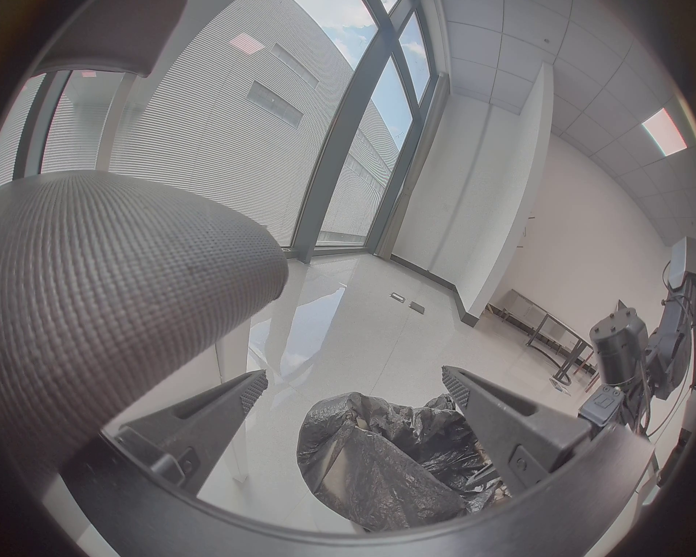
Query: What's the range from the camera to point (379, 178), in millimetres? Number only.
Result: 2085
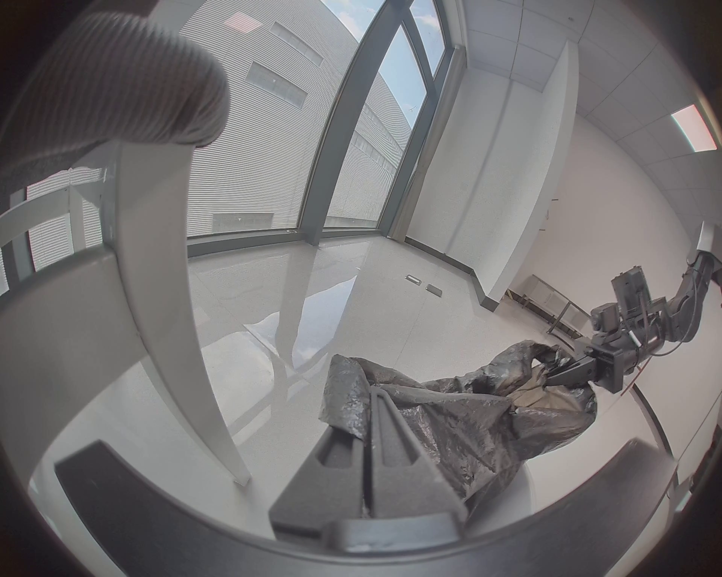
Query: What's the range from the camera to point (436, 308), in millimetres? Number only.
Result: 1081
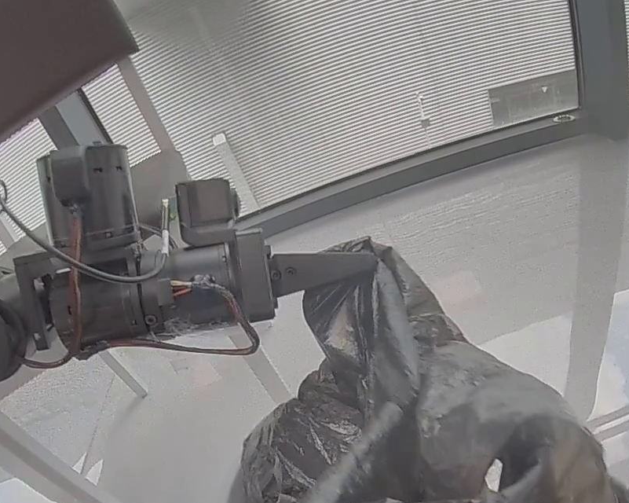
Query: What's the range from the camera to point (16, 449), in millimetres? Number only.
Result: 421
